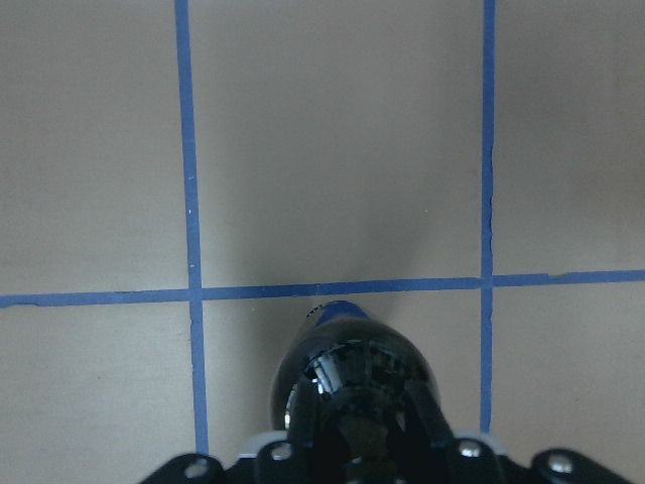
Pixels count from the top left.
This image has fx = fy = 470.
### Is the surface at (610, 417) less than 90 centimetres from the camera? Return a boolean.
true

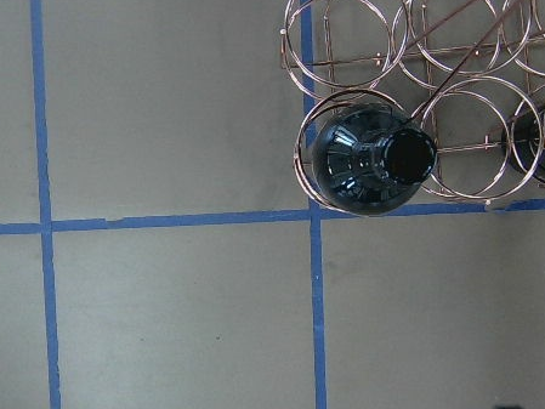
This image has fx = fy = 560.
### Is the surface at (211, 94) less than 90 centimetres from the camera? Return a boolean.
true

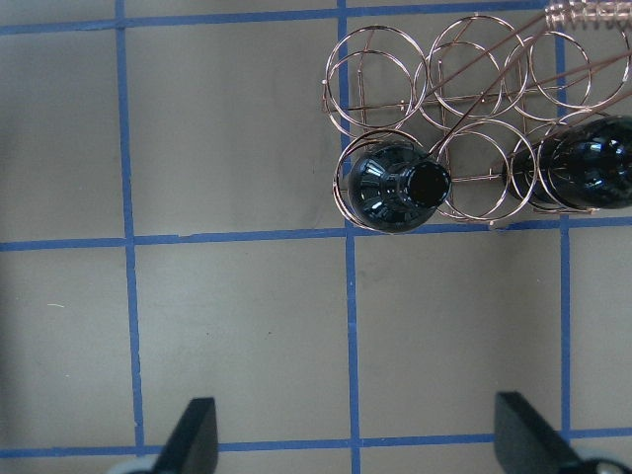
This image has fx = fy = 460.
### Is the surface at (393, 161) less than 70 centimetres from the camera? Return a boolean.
true

